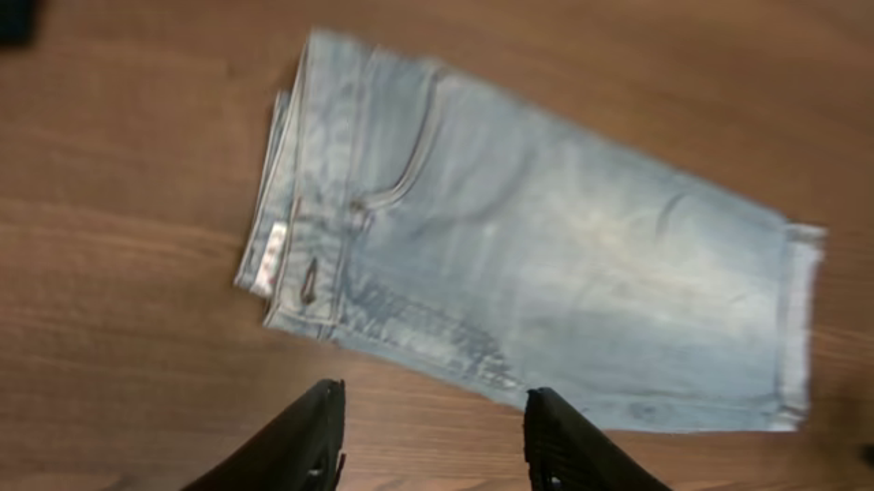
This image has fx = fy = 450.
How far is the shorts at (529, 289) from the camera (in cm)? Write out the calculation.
Physical size ≈ 25.4 cm
Endpoints: (494, 400), (582, 129)
Apparent size = sqrt((582 - 494)^2 + (400 - 129)^2) = 285 px
Depth = focal length * physical size / apparent size = 450 * 25.4 / 285 = 40.1 cm
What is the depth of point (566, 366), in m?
0.381
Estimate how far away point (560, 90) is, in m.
0.407
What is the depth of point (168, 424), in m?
0.288
